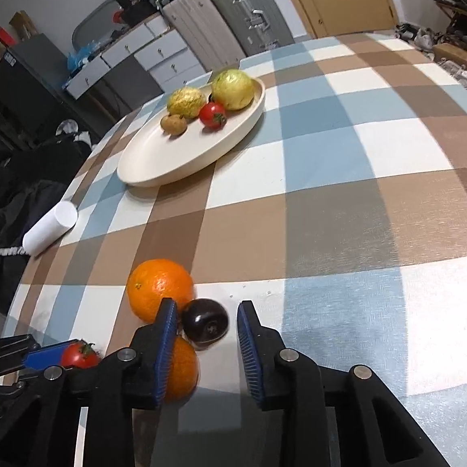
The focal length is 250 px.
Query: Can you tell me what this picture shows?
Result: A black robot gripper reaches over a checked tablecloth toward a dark round object beside two orange fruits, with a small red tomato-like item at the left, a white cylinder near the table's edge and a pale plate of fruit and vegetable-like items farther back.
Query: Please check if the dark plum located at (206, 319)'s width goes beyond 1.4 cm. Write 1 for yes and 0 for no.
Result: 1
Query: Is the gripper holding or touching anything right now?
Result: Its open fingers are on either side of a shiny, dark round object, but it doesn't appear to be gripped yet.
